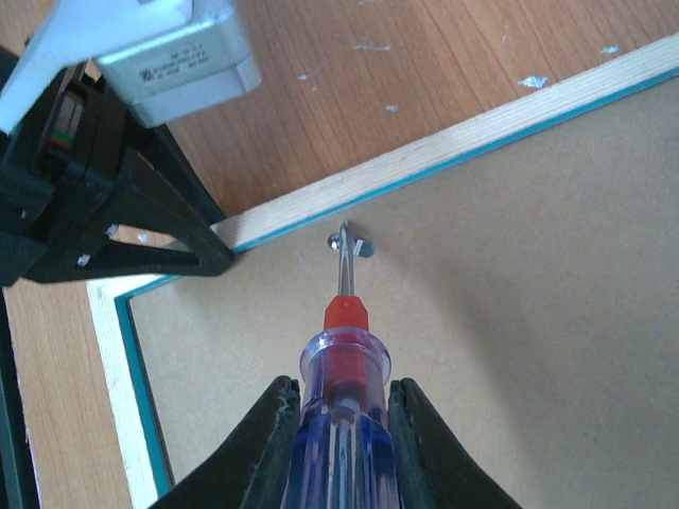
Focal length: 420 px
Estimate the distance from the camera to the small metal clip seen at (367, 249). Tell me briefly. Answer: Estimated at 20.0 cm.
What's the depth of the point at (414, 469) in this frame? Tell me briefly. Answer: Depth: 6.2 cm.
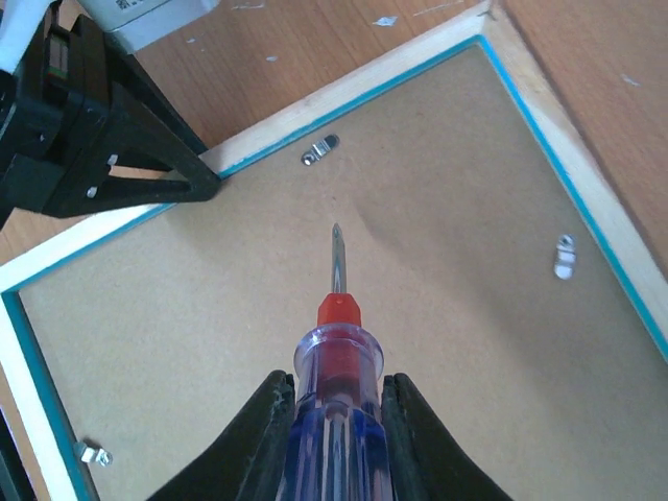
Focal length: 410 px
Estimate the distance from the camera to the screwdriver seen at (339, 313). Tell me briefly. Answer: Estimated at 12.5 cm.
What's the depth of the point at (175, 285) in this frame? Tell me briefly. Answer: Depth: 23.3 cm.
